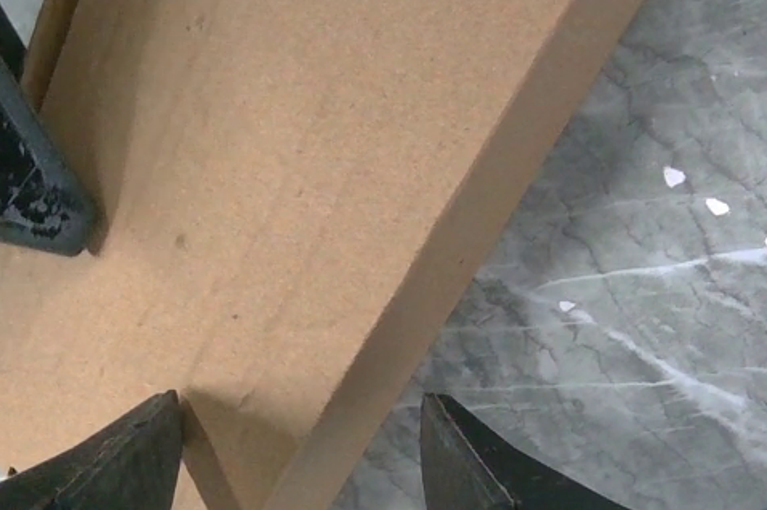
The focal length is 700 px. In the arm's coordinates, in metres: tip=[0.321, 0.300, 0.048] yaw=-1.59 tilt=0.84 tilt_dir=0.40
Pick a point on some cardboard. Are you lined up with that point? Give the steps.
Cardboard: pixel (308, 95)
Going straight down, the gripper lands at: (301, 407)
Offset right in the picture ≈ 0.008 m
Offset up in the picture ≈ 0.062 m
Picture right, in the arm's axes = (cos(yaw), sin(yaw)) = (cos(-1.59), sin(-1.59)) = (-0.019, -1.000)
Picture up, in the arm's axes = (-sin(yaw), cos(yaw)) = (1.000, -0.019)
Move = offset right × picture right + offset up × picture up = 0.008 × (-0.019, -1.000) + 0.062 × (1.000, -0.019) = (0.062, -0.009) m
Target = tip + move = (0.321, 0.300) + (0.062, -0.009) = (0.383, 0.291) m
Length of the move = √(0.062² + (-0.009)²) = 0.063 m
Lined up (within 0.02 m)? 0.063 ≥ 0.02, so no
